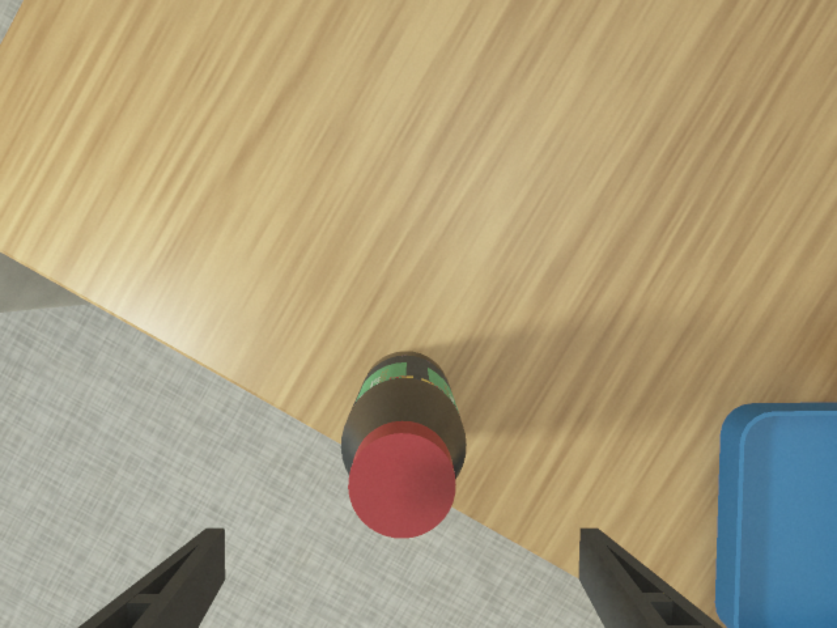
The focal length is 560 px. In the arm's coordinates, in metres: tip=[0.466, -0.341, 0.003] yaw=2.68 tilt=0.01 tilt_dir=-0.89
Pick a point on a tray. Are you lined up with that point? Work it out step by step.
Tray: at (777, 517)
Spot straight below the gripper: (404, 503)
Gap right in the picture ≈ 0.184 m
Gap up in the picture ≈ -0.055 m
Picture right, in the arm's axes = (cos(yaw), sin(yaw)) = (cos(2.68), sin(2.68)) = (-0.895, 0.445)
Picture up, in the arm's axes = (-sin(yaw), cos(yaw)) = (-0.445, -0.895)
Move = gap right × picture right + gap up × picture up = 0.184 × (-0.895, 0.445) + (-0.055) × (-0.445, -0.895) = (-0.140, 0.131) m
Goal = tip + move = (0.466, -0.341) + (-0.140, 0.131) = (0.326, -0.210) m
Distance to move = √((-0.140)² + 0.131²) = 0.192 m
Lined up (within 0.02 m)? 0.192 ≥ 0.02, so no
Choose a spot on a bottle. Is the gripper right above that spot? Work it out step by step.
Bottle: at (403, 446)
Spot straight below the gripper: (404, 503)
Gap right in the picture ≈ 0.000 m
Gap up in the picture ≈ 0.016 m
Picture right, in the arm's axes = (cos(yaw), sin(yaw)) = (cos(2.68), sin(2.68)) = (-0.895, 0.445)
Picture up, in the arm's axes = (-sin(yaw), cos(yaw)) = (-0.445, -0.895)
Move = gap right × picture right + gap up × picture up = 0.000 × (-0.895, 0.445) + 0.016 × (-0.445, -0.895) = (-0.007, -0.014) m
Goal = tip + move = (0.466, -0.341) + (-0.007, -0.014) = (0.459, -0.355) m
Distance to move = √((-0.007)² + (-0.014)²) = 0.016 m
Lined up (within 0.02 m)? 0.016 < 0.02, so yes
